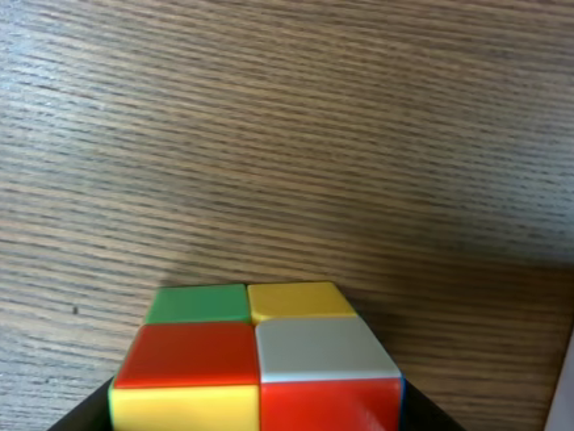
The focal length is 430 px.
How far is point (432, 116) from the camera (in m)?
0.115
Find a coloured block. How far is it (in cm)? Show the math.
Position in the image: (292, 300)
Endpoints: (249, 304), (345, 297)
Size in pixels = √((345 - 249)² + (304 - 297)²) = 96 px
Actual size ≈ 2.5 cm
Distance from the camera = focal length × actual size / size in pixels = 430 × 2.5 / 96 = 11.2 cm
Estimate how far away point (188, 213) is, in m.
0.117
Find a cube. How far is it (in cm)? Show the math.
Position in the image: (332, 383)
Endpoints: (260, 394), (402, 394)
Size in pixels = 402 - 260 = 142 px
Actual size ≈ 2.5 cm
Distance from the camera = focal length × actual size / size in pixels = 430 × 2.5 / 142 = 7.6 cm
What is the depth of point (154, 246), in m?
0.118
